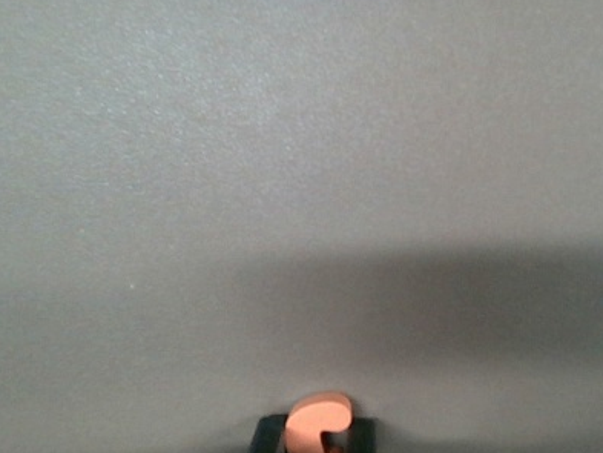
<question>please estimate depth for the spot at (548, 228)</question>
<answer>about 14.7 centimeters</answer>
<question>What's the spatial distance between the spot at (273, 349) and the spot at (25, 244)?</question>
<answer>about 7.3 centimeters</answer>
<question>The spot at (273, 349) is how far from the camera?</question>
<answer>about 15.9 centimeters</answer>
<question>Depth to the spot at (467, 83), please.</question>
<answer>about 14.8 centimeters</answer>
<question>the depth at the spot at (566, 97)?</question>
<answer>about 14.5 centimeters</answer>
